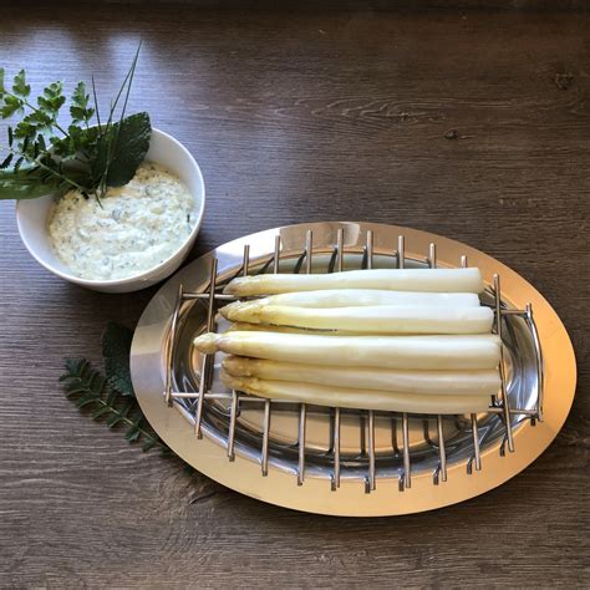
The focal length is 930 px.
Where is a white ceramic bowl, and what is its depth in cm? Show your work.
Pixel: (146, 279)
Edge pixels: (36, 259), (203, 182)
Size in the image = sqrt((203 - 36)^2 + (259 - 182)^2) = 184 px
True size: about 14.0 cm
Depth = focal length * true size / size in the image = 930 * 14.0 / 184 = 70.8 cm
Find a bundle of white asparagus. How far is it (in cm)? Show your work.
Pixel: (361, 339)
Edge pixels: (199, 336), (501, 344)
Size in the image = sqrt((501 - 199)^2 + (344 - 336)^2) = 302 px
True size: about 21.7 cm
Depth = focal length * true size / size in the image = 930 * 21.7 / 302 = 66.8 cm
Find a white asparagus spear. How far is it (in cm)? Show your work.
Pixel: (361, 349)
Edge pixels: (194, 344), (498, 354)
Size in the image = sqrt((498 - 194)^2 + (354 - 344)^2) = 304 px
True size: about 21.6 cm
Depth = focal length * true size / size in the image = 930 * 21.6 / 304 = 66.1 cm
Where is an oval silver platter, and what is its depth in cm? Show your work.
Pixel: (385, 435)
Edge pixels: (131, 371), (568, 405)
Size in the image = sqrt((568 - 131)^2 + (405 - 371)^2) = 438 px
True size: about 33.2 cm
Depth = focal length * true size / size in the image = 930 * 33.2 / 438 = 70.5 cm
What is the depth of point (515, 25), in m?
0.86
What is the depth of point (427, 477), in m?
0.68
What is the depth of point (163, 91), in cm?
83.5
